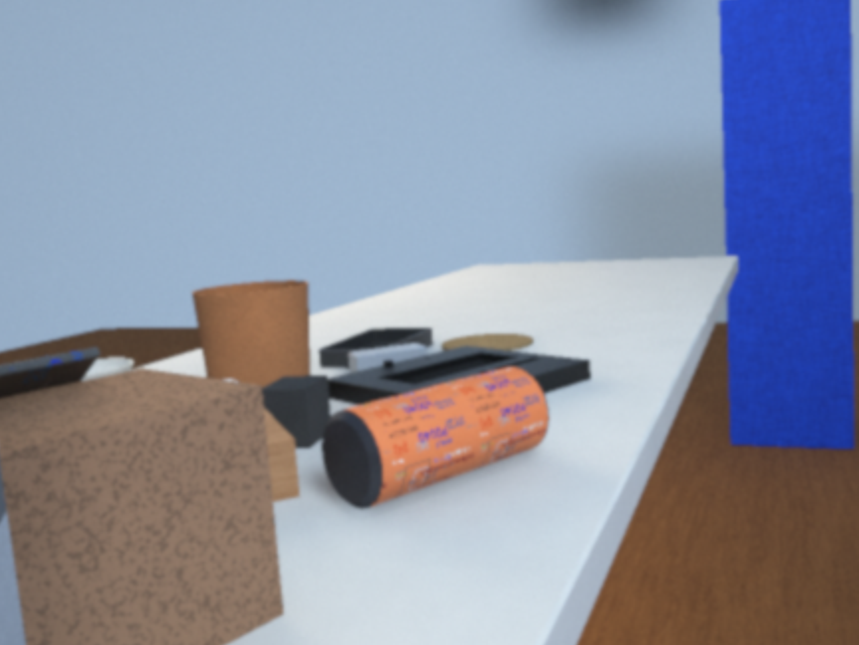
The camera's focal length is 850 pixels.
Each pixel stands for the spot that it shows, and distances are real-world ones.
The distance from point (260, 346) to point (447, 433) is 23.7 centimeters.
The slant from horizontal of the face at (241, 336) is 86 degrees.
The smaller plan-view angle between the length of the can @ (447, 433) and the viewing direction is 51 degrees.
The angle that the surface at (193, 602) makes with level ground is 90 degrees.
